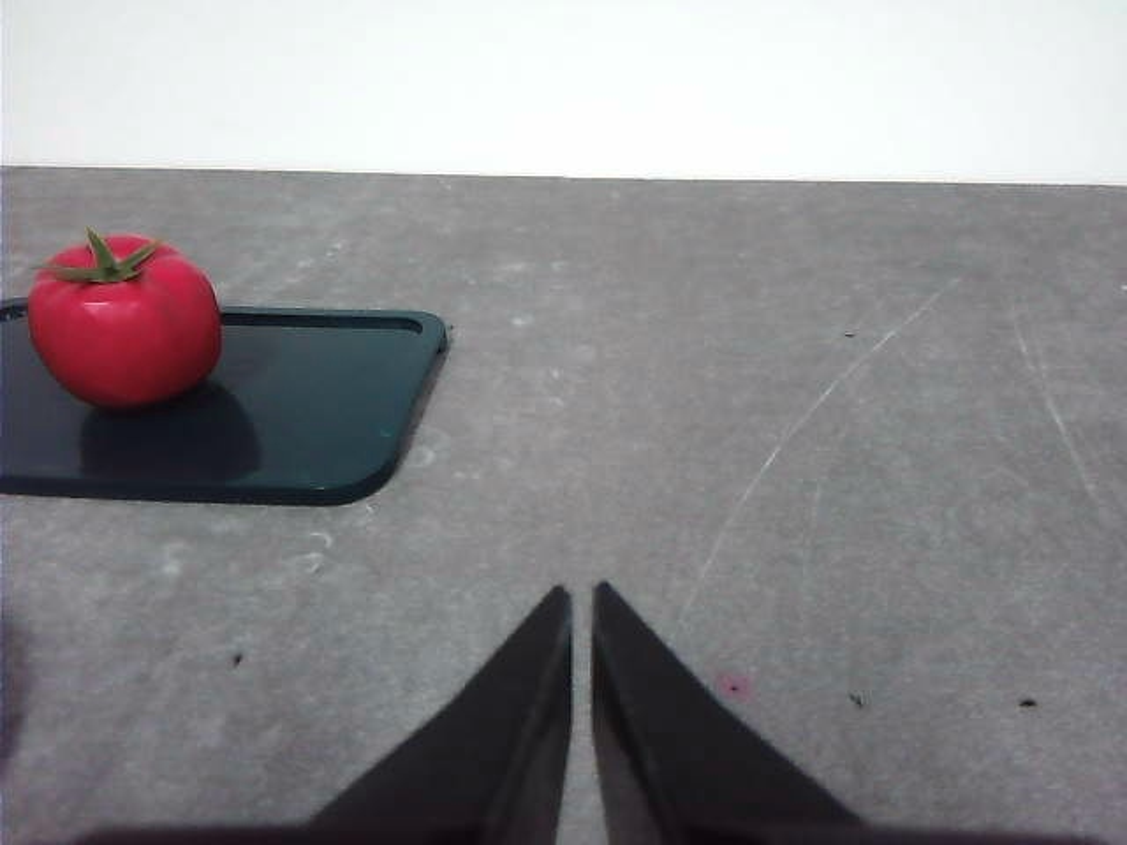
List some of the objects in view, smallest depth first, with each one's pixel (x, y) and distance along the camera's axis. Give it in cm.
red tomato: [120, 321]; 33.5 cm
black tray: [319, 407]; 37.4 cm

